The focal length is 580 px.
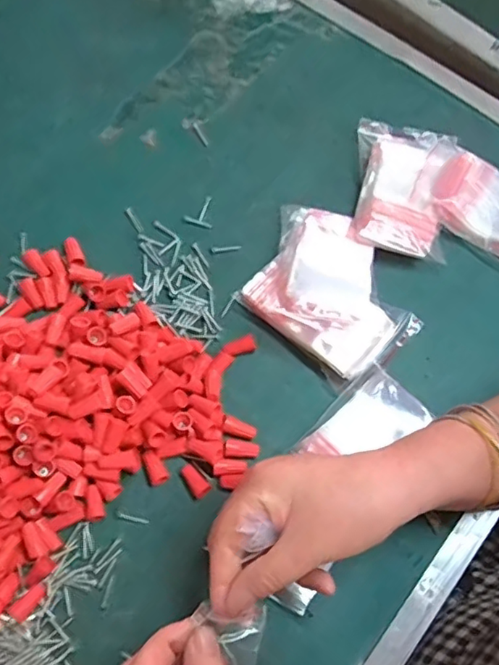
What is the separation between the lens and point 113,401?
37.8 cm

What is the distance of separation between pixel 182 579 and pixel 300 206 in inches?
10.92

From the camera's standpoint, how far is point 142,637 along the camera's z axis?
1.130 ft

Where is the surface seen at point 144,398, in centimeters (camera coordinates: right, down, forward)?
(-6.6, 4.4, 37.7)

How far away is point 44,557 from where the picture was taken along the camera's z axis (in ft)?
1.177

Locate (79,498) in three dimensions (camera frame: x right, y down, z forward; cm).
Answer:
(-10.8, 10.7, 37.2)

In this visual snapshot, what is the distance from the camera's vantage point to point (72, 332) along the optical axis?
1.340 feet

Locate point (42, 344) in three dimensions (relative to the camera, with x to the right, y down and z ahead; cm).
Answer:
(-13.8, 1.0, 40.9)

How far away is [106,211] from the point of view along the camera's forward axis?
461mm

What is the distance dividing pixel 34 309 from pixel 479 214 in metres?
0.326

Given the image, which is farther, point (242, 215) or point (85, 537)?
point (242, 215)

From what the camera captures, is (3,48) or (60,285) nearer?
(60,285)

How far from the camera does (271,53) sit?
0.521m

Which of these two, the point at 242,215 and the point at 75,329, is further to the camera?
the point at 242,215

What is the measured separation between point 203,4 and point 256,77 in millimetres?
87

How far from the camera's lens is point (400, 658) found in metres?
0.330

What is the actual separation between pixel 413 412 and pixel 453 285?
0.102 meters

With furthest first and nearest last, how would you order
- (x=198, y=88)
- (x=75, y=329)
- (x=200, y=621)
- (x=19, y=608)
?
(x=198, y=88) → (x=75, y=329) → (x=19, y=608) → (x=200, y=621)

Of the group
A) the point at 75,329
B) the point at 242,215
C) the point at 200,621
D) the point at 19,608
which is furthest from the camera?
the point at 242,215

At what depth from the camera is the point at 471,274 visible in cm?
42.3

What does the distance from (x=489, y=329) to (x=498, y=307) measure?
1.9cm

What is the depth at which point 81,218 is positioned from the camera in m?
0.458

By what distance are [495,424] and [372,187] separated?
0.203 metres
